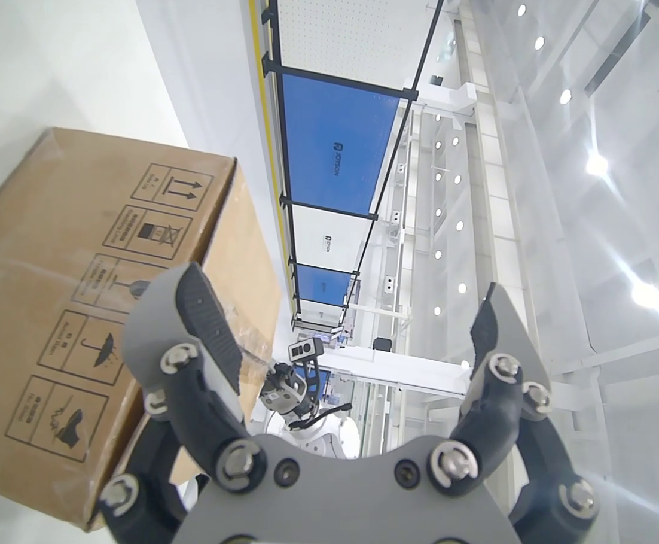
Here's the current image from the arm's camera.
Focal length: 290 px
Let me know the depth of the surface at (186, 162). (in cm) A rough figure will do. approximately 22 cm
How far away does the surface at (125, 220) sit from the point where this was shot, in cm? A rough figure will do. approximately 20 cm
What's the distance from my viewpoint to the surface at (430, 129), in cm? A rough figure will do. approximately 728 cm
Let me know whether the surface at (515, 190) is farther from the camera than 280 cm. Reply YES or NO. YES
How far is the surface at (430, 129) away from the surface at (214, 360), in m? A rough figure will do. approximately 8.54 m
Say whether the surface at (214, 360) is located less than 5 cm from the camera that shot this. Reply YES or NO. NO
